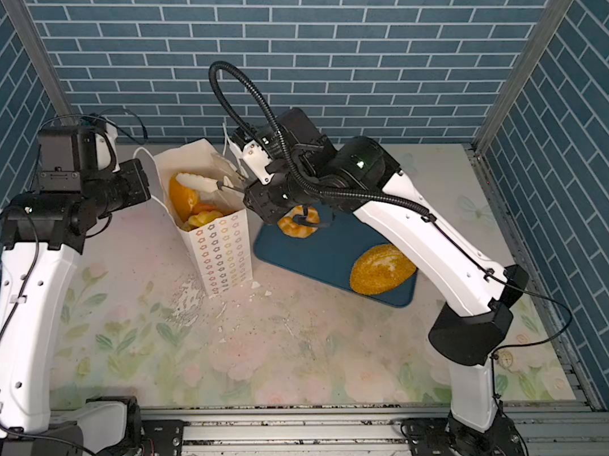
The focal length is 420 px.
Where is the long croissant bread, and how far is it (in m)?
(203, 217), 0.813 m
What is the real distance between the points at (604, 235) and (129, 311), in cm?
98.6
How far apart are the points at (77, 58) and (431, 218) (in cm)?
95.3
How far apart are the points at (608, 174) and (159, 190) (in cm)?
86.8
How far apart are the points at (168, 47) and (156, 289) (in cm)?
58.8
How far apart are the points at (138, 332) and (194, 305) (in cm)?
12.8
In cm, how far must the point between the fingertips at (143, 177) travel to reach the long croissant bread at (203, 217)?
14.9
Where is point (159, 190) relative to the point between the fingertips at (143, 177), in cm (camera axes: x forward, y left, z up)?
6.8, -1.0, -2.5
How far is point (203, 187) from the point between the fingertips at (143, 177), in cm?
10.6
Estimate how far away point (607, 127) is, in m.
0.819
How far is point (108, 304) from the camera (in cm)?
93.1
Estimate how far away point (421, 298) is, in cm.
93.8
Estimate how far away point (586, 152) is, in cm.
86.5
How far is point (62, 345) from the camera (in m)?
0.875
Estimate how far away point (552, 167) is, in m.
0.973
